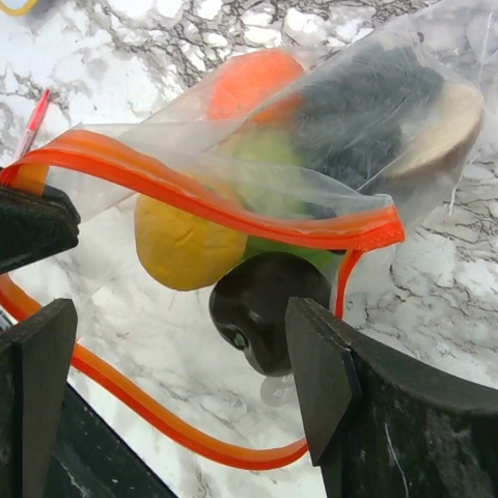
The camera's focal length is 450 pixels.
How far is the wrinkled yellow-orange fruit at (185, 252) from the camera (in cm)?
21.1
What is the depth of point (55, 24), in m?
0.466
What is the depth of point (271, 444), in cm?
32.3
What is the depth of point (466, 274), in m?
0.270
